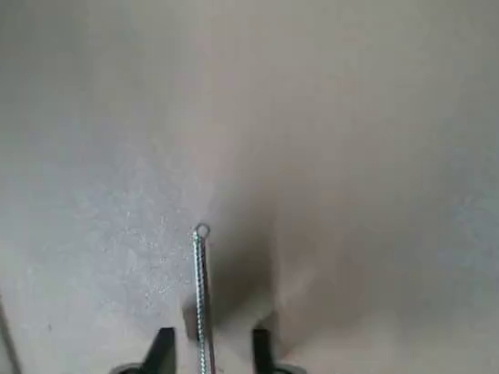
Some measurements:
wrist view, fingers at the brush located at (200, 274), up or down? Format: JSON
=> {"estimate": "up"}
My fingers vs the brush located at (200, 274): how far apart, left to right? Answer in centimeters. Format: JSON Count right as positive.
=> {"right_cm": -0.6}
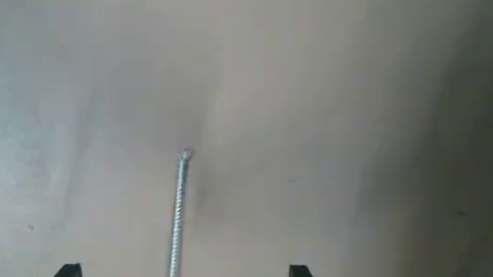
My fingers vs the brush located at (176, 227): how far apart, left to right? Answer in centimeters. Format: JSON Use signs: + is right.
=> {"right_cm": -1.0}
